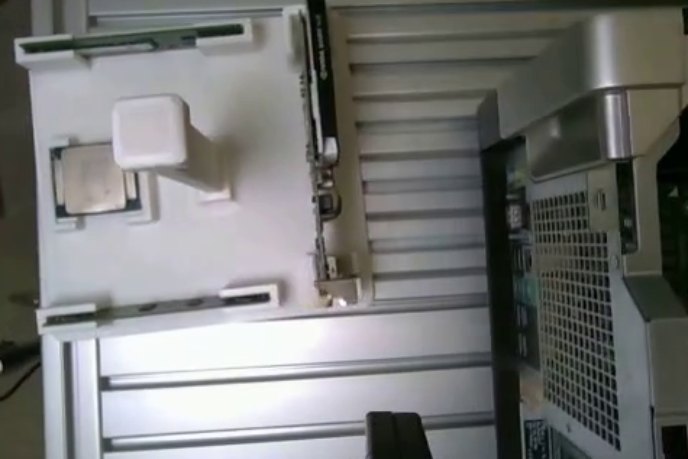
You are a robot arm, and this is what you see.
Measured across, the square silver processor chip at (89, 183) comes to 50 mm.
The square silver processor chip at (89, 183) is at a depth of 351 mm.
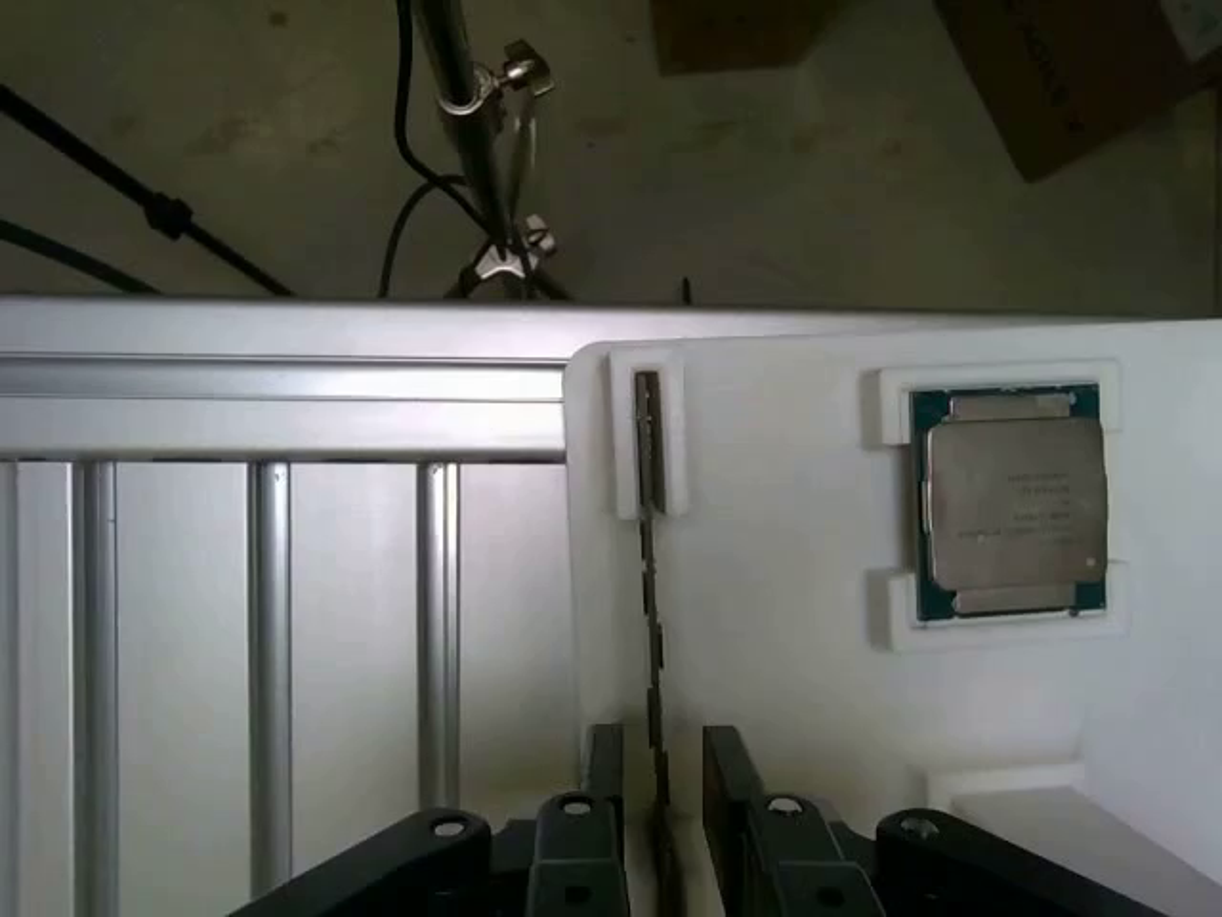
Measured across, the processor chip at (1012, 539) comes to 44 mm.
The processor chip at (1012, 539) is at a depth of 169 mm.
